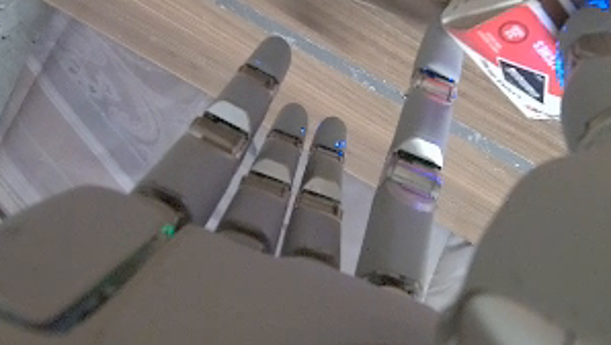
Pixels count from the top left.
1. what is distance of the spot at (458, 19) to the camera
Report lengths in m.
0.136 m
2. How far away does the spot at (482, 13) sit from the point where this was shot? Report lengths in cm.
12.7 cm
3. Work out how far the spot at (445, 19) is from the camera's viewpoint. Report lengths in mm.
141 mm
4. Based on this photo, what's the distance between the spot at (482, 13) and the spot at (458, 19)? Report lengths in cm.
1.0 cm
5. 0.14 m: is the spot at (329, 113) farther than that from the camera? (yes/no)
yes
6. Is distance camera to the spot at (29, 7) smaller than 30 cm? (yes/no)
no
